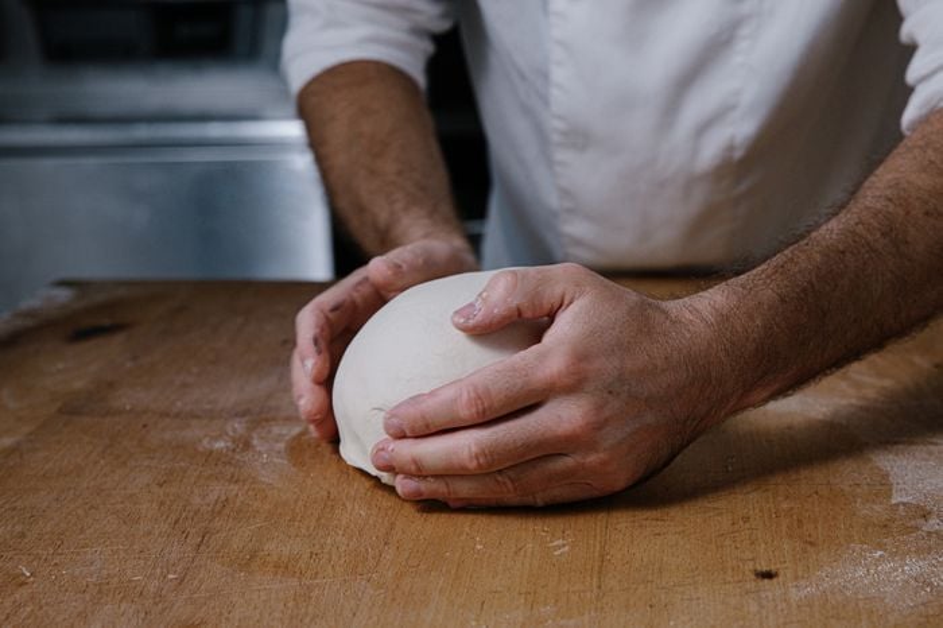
Estimate depth: the white dough. A rough figure will do.
86 cm or so.
